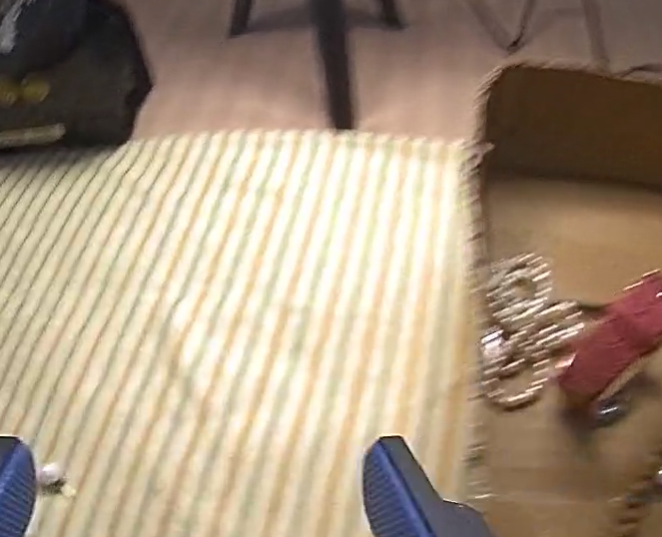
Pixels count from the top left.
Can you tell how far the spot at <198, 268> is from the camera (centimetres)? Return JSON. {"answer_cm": 26.8}
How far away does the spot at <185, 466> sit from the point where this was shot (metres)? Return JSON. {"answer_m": 0.212}
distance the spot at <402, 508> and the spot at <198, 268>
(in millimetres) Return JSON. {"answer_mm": 192}
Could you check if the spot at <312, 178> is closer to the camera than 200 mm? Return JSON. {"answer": false}
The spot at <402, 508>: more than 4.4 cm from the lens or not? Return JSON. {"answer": true}
